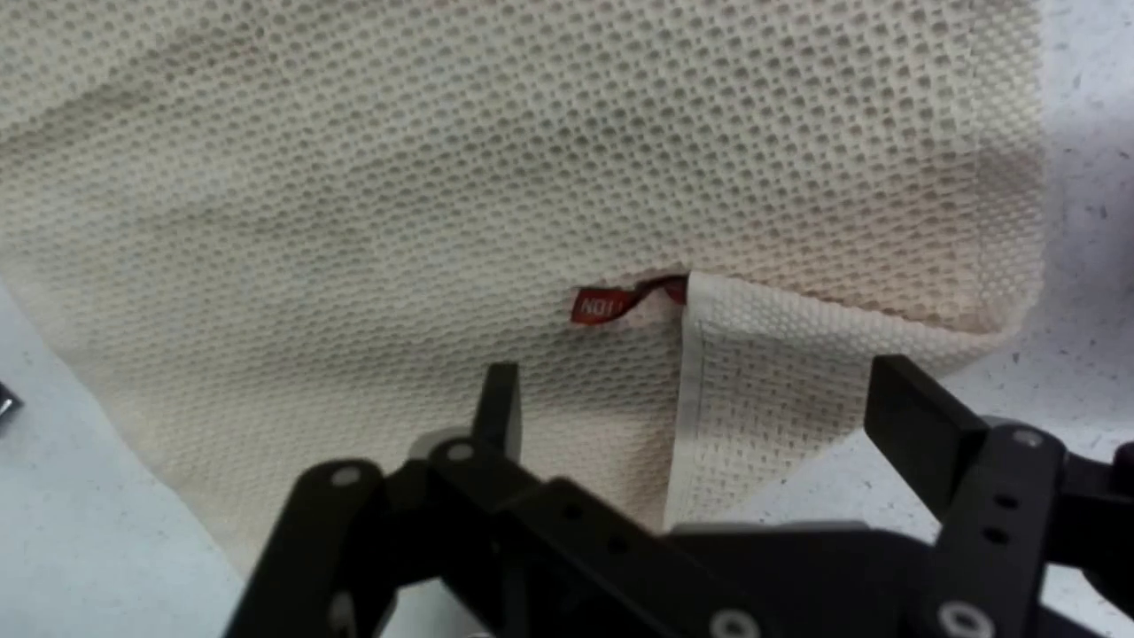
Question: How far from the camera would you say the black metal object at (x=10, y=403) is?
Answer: Roughly 290 millimetres.

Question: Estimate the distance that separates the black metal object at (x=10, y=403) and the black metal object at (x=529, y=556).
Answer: Roughly 318 millimetres.

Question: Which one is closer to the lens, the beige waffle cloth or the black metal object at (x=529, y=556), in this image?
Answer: The black metal object.

